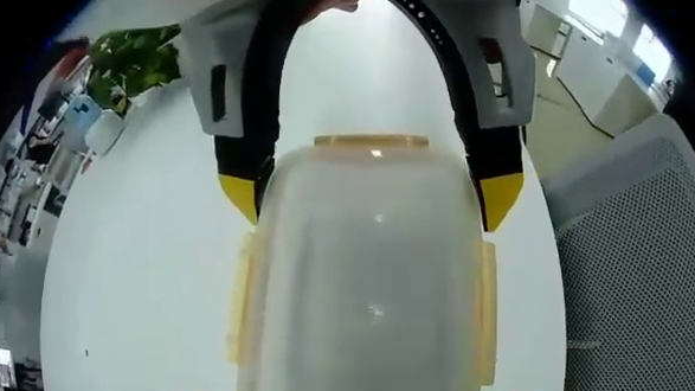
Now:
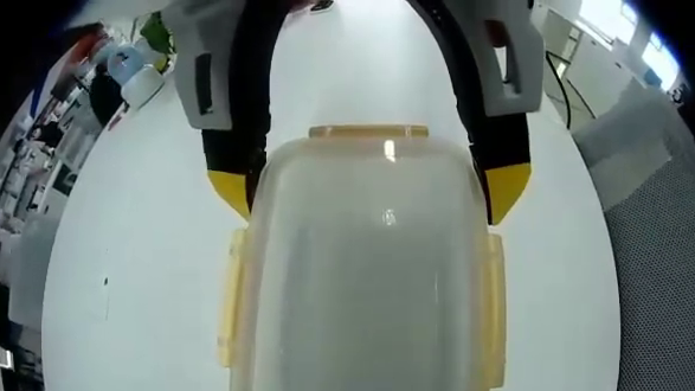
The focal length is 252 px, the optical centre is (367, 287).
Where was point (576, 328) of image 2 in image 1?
out of view
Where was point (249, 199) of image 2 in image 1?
moved
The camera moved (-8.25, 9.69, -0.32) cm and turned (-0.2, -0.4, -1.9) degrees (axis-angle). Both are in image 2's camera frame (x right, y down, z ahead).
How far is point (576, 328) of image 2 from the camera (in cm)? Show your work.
Match in image 1: out of view, so can't triangulate
Depth by eye ≈ 14.4 cm
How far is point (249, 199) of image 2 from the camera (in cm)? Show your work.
Match in image 1: it moved, so can't triangulate
Depth by eye ≈ 10.7 cm
